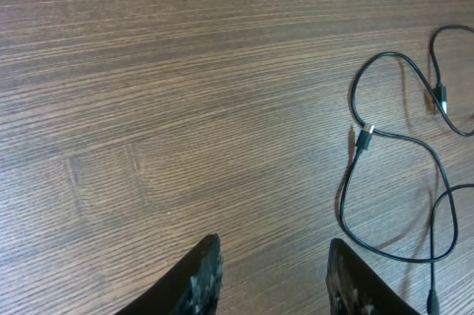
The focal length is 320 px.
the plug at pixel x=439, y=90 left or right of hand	right
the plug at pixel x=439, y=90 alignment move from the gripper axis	right by 7 inches, then down by 1 inch
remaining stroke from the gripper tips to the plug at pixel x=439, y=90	10 inches
